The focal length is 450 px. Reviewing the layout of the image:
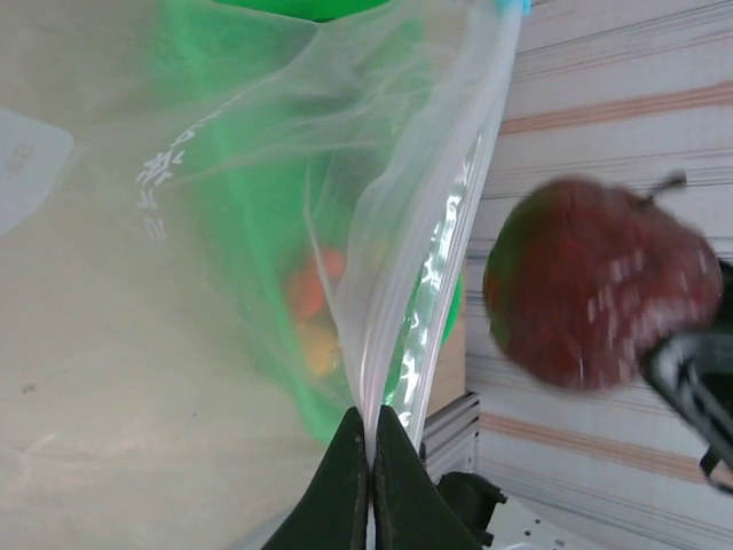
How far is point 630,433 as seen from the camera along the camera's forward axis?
67.9 cm

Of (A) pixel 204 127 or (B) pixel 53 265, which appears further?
(A) pixel 204 127

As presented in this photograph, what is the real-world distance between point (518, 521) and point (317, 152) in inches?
16.45

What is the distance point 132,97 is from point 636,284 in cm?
32.0

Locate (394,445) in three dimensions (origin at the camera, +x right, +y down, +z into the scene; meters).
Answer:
(0.006, 0.030, 0.076)

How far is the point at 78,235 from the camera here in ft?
0.92

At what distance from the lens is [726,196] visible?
597mm

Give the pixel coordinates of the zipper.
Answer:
(457, 250)

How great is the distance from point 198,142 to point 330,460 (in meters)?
0.32

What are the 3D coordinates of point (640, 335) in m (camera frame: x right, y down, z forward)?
(0.085, 0.019, 0.135)

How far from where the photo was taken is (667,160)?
0.63 meters

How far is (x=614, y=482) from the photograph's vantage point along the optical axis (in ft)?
2.29

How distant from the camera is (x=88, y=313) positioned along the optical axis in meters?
0.29

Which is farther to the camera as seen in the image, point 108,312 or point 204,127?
point 204,127

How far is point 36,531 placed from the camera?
27.0 cm

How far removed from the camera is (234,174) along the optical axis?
36.3 cm

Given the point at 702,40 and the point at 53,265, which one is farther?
the point at 702,40

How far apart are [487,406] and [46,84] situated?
2.539 feet
